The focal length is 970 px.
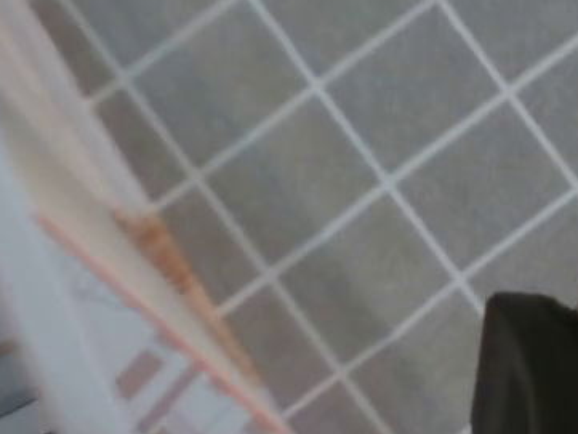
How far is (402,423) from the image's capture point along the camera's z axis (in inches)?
12.03

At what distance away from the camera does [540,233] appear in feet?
1.011

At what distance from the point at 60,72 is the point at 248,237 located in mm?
76

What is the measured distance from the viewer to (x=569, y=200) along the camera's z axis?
0.309 metres

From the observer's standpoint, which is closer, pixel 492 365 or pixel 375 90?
pixel 492 365

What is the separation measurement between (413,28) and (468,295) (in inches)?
3.31

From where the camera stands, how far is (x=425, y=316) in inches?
11.99

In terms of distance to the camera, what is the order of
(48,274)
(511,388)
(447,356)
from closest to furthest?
1. (511,388)
2. (48,274)
3. (447,356)

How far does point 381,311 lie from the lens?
30.3 centimetres

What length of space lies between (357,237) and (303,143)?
0.110 ft

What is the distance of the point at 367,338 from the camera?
0.993 ft

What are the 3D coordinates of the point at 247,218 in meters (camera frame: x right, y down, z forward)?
(-0.013, 0.001, 0.296)

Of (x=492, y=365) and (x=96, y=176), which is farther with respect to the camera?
(x=96, y=176)

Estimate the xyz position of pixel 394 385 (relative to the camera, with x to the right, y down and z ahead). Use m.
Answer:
(0.032, 0.051, 0.304)

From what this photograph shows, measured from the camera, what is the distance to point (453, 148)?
0.303 metres

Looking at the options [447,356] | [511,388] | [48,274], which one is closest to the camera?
[511,388]

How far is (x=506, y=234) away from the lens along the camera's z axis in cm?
30.7

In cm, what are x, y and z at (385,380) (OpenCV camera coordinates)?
(2.9, 5.0, 30.4)

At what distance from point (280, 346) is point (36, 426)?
3.10 inches

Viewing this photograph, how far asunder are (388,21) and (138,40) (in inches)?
3.05

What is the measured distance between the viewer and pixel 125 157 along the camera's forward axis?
0.293 m

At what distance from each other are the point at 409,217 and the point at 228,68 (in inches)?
2.84
